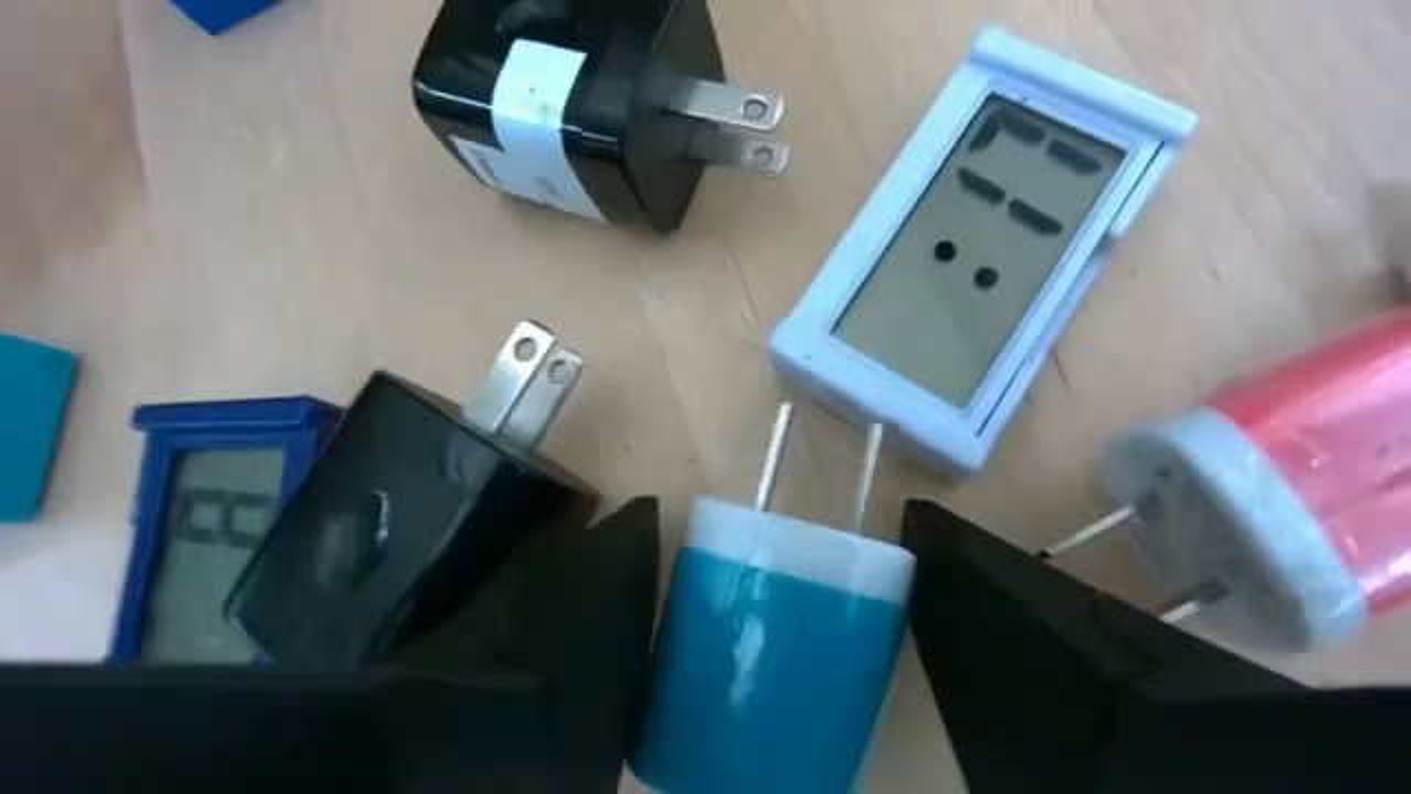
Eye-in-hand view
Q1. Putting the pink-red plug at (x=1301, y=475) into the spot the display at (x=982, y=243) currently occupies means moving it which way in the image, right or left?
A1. left

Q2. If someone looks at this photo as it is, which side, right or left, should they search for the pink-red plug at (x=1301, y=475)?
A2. right

